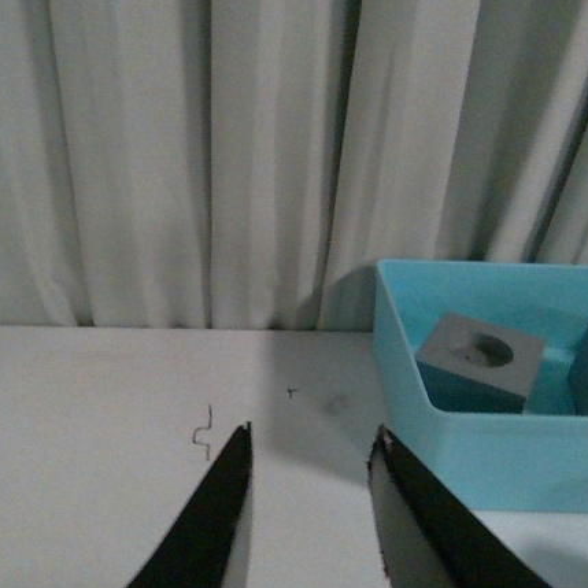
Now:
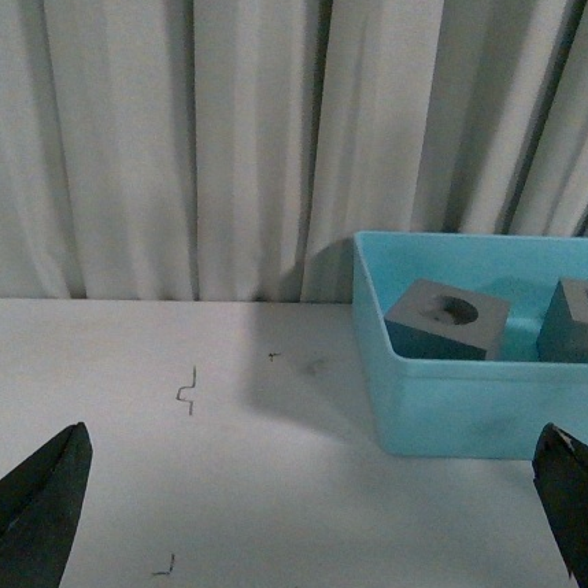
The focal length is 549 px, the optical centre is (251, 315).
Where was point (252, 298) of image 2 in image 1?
[268, 326]
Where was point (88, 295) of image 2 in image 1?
[95, 323]
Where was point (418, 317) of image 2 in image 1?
[451, 357]
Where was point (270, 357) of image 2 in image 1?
[289, 393]
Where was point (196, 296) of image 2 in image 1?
[209, 324]
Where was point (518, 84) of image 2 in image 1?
[555, 105]
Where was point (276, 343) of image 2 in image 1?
[294, 377]
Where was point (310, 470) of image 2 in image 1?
[337, 525]
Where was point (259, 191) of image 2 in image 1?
[277, 216]
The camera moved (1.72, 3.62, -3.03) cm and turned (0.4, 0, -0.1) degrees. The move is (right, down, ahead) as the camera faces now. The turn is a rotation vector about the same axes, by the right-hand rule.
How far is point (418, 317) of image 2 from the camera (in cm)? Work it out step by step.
Same point in image 1: (451, 357)
Lens distortion: small
With the camera's turn undone = (451, 357) rotated by (-0.4, 0, 0.1) degrees = (451, 361)
Disparity in y = 361 − 317 = 44 px
Pixels from centre = 361 − 315 = 46 px
Depth = (focal length × move down − pixels from centre × move ahead) / disparity = (549 × 3.62 − 46 × (-3.03)) / 44 = (1987.38 − (-139.38)) / 44 = 2126.76 / 44 = 48.3 cm
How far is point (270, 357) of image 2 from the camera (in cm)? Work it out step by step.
Same point in image 1: (289, 393)
Lens distortion: small
With the camera's turn undone = (289, 393) rotated by (-0.4, 0, 0.1) degrees = (289, 397)
Disparity in y = 397 − 357 = 40 px
Pixels from centre = 397 − 315 = 82 px
Depth = (focal length × move down − pixels from centre × move ahead) / disparity = (549 × 3.62 − 82 × (-3.03)) / 40 = (1987.38 − (-248.46)) / 40 = 2235.84 / 40 = 55.9 cm
